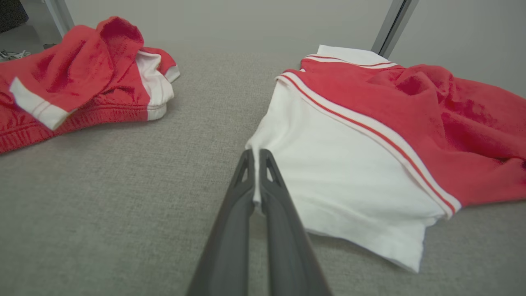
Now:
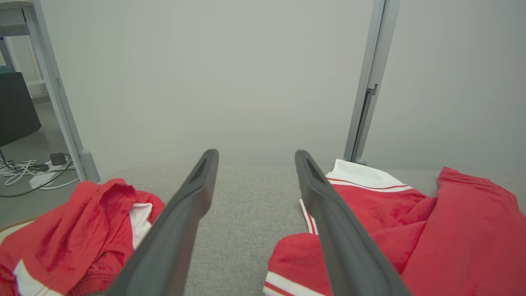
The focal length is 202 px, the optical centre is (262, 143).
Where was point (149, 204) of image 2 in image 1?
[158, 56]
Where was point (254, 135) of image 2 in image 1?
[269, 28]
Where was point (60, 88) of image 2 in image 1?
out of view
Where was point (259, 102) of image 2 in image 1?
out of view
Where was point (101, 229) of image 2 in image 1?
[105, 67]
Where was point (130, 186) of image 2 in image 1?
[135, 29]
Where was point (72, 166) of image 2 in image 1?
hidden
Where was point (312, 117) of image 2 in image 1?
[340, 11]
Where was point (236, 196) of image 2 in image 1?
[253, 68]
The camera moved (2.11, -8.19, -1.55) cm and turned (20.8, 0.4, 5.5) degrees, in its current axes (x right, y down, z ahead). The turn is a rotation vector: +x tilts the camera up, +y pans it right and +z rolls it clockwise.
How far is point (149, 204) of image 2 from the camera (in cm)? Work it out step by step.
Match in image 1: (158, 56)
Lens distortion: small
Corrected for the turn = (158, 56) rotated by (-20.8, -0.4, -5.5) degrees = (160, 143)
Disparity in y = 143 − 204 = -61 px
Pixels from centre = 143 − 143 = 0 px
Depth = (focal length × move down − pixels from centre × move ahead) / disparity = (202 × (-8.19) − 0 × (-1.55)) / (-61) = (-1654.38 − 0) / (-61) = -1654.38 / (-61) = 27.1 cm
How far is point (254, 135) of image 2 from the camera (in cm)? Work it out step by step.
Match in image 1: (269, 28)
Lens distortion: small
Corrected for the turn = (269, 28) rotated by (-20.8, -0.4, -5.5) degrees = (260, 111)
Disparity in y = 111 − 135 = -24 px
Pixels from centre = 111 − 143 = -32 px
Depth = (focal length × move down − pixels from centre × move ahead) / disparity = (202 × (-8.19) − (-32) × (-1.55)) / (-24) = (-1654.38 − 49.6) / (-24) = -1703.98 / (-24) = 71.0 cm
